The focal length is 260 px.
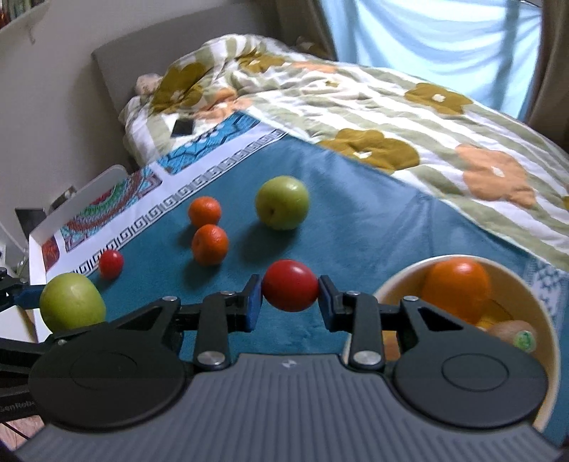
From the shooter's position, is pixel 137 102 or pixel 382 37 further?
pixel 382 37

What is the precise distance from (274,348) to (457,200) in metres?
0.561

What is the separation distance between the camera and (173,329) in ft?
0.248

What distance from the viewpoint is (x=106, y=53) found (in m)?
0.834

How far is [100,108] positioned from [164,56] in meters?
0.418

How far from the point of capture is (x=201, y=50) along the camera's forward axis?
0.904 meters

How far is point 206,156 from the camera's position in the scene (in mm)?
386

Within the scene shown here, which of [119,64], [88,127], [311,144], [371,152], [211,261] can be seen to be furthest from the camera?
[88,127]

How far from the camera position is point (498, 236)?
0.778 feet

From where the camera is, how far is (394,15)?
105.4 centimetres

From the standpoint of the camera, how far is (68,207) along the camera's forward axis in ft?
0.982

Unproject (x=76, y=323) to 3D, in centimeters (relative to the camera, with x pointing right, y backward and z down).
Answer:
(-12.0, -10.6, 6.0)

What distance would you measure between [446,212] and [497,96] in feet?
4.296

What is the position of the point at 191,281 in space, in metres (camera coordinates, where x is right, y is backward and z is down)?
(-0.093, -0.243, 0.062)

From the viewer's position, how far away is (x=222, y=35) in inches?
48.84

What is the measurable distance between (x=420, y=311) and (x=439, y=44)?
1.530 m

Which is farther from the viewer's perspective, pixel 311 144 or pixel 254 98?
pixel 254 98

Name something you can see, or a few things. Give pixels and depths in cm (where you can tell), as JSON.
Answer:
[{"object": "red tomato", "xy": [290, 290], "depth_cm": 12.2}, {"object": "kiwi", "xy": [512, 332]}]
